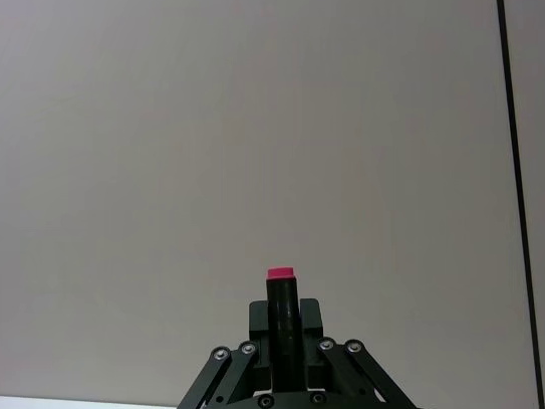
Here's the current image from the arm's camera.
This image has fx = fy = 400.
[request] camera to point 461,206 distance pls
[reply] around 293mm
[request] camera to point 347,307 distance pls
[reply] around 358mm
[request] camera to point 179,228 distance pls
[reply] around 388mm
[request] camera to point 515,115 distance pls
[reply] around 259mm
[request] camera to point 496,156 distance pls
[reply] around 272mm
